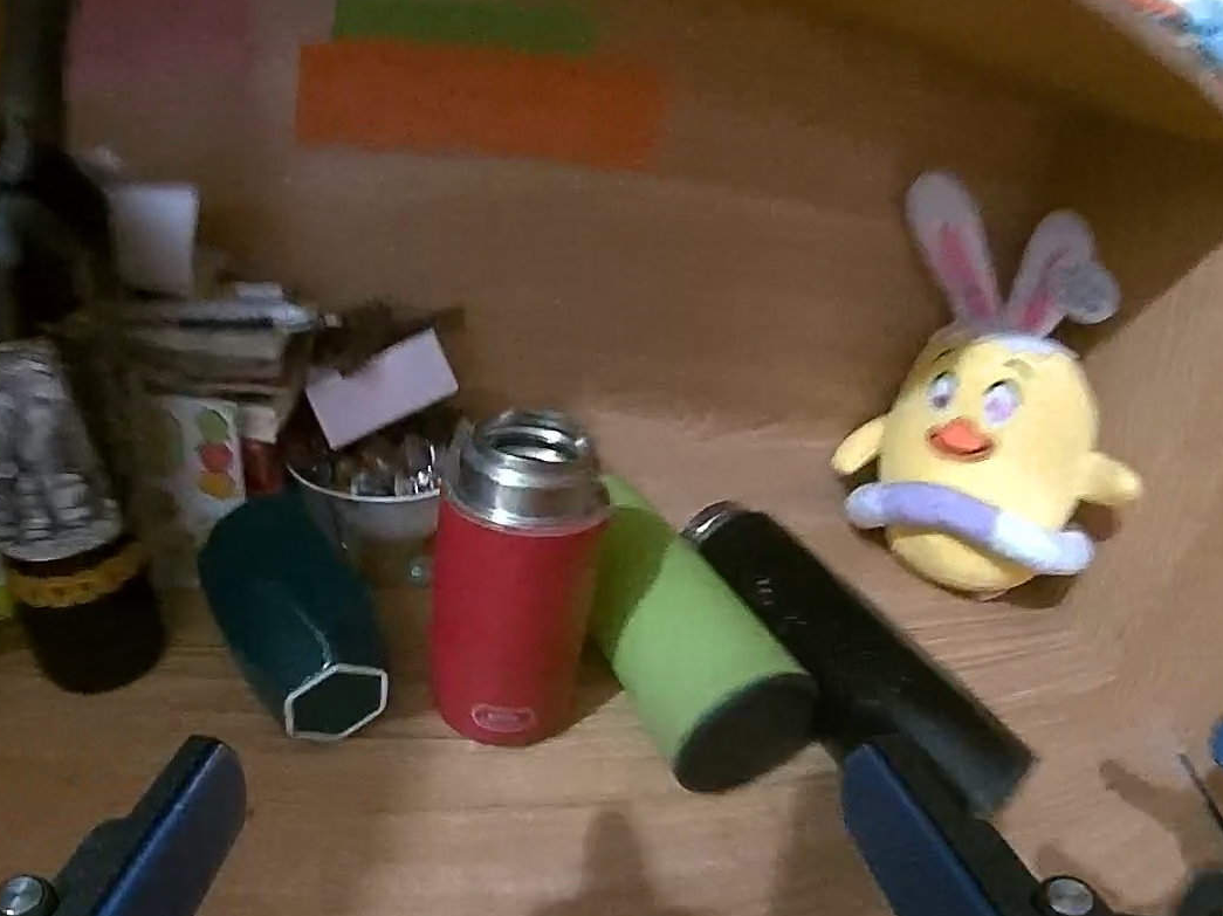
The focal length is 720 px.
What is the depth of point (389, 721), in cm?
29.3
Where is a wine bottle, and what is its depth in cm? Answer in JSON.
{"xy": [33, 254], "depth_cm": 18.1}
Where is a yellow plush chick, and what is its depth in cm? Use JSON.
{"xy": [983, 450], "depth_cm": 37.5}
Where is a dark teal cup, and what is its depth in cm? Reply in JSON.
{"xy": [294, 613], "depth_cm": 25.9}
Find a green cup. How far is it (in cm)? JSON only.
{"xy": [722, 698], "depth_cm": 24.6}
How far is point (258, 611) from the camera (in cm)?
26.2
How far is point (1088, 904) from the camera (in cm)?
5.8
